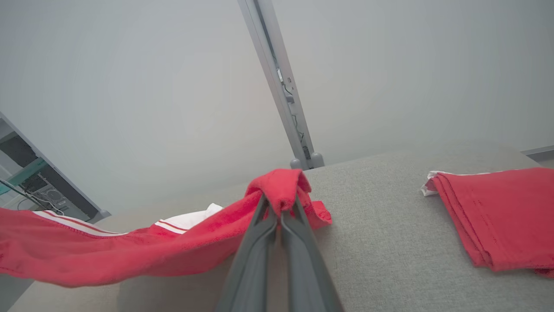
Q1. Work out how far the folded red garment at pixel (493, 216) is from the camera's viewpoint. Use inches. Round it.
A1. about 8 inches

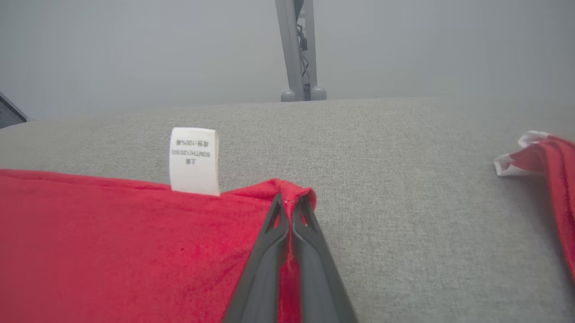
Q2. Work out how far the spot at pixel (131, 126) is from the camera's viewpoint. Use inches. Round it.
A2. about 12 inches

